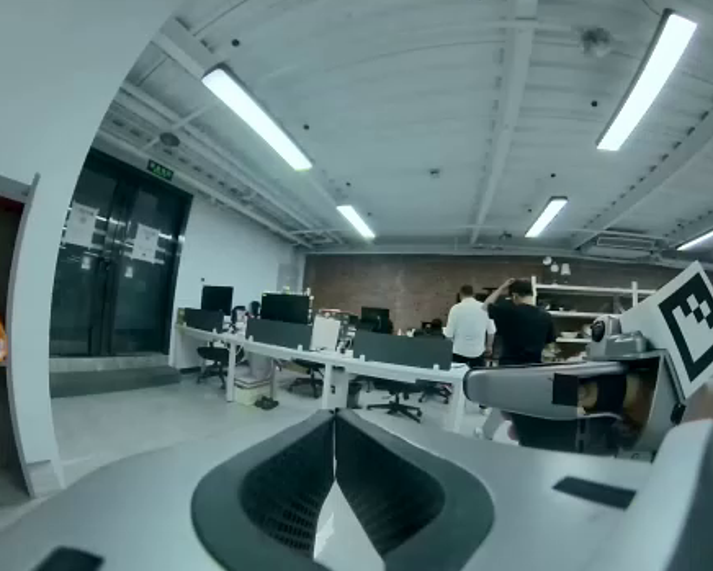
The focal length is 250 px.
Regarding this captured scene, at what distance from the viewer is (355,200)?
389.9 cm

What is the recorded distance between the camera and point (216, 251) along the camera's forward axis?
12.405 feet

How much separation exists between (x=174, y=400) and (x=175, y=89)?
3265mm

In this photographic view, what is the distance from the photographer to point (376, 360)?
2.163m

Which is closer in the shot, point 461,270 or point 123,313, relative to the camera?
point 123,313

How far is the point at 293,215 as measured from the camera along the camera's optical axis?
4.094 meters

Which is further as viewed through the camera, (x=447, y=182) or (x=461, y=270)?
(x=461, y=270)

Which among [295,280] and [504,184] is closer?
[504,184]

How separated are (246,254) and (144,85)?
10.701 ft

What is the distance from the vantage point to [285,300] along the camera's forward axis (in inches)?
102.85

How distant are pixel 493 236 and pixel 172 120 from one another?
5.402m

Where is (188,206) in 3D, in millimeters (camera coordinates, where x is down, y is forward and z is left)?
(-1217, 3214, 2562)

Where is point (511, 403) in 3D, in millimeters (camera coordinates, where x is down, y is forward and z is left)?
(85, 155, -113)

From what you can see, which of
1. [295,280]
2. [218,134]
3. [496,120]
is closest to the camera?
[496,120]

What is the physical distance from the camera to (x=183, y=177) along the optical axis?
2.701 metres

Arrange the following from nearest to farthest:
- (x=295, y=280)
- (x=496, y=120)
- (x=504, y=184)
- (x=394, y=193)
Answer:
1. (x=496, y=120)
2. (x=504, y=184)
3. (x=394, y=193)
4. (x=295, y=280)

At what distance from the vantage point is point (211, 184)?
3.250m

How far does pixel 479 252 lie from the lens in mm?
4755

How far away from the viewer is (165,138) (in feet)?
5.660

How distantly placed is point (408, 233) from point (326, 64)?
3.760 meters

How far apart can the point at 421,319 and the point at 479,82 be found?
161.28 inches

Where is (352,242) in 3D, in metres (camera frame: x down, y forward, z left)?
(-0.947, 5.433, 0.085)

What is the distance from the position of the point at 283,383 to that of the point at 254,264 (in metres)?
2.398
